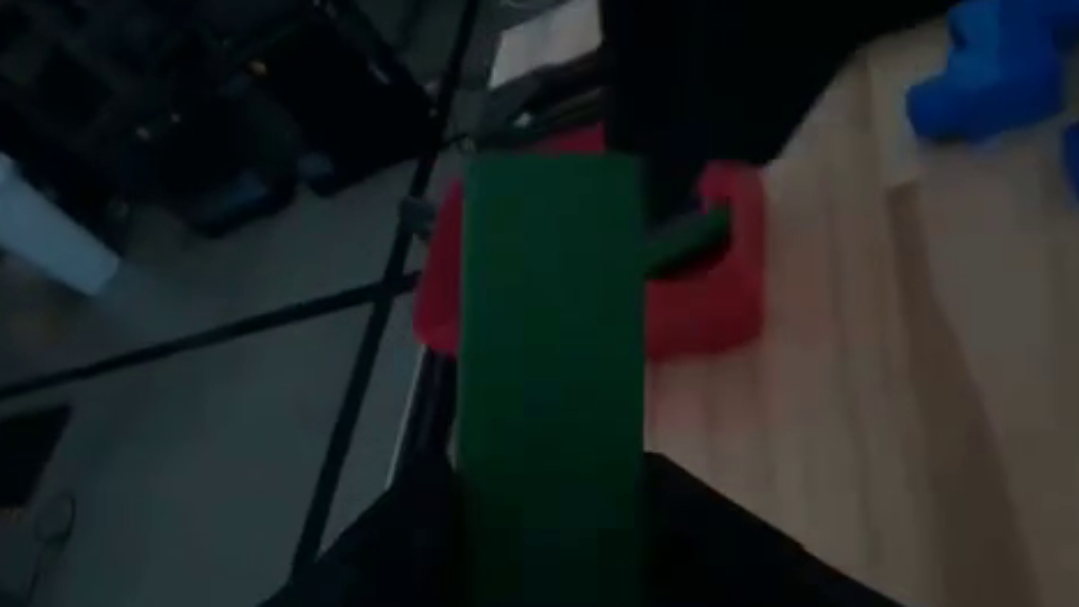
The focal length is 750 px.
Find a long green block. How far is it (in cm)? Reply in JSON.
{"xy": [549, 435], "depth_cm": 9.6}
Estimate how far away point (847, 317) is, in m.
0.346
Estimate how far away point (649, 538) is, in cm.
9.5
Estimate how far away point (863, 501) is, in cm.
30.0
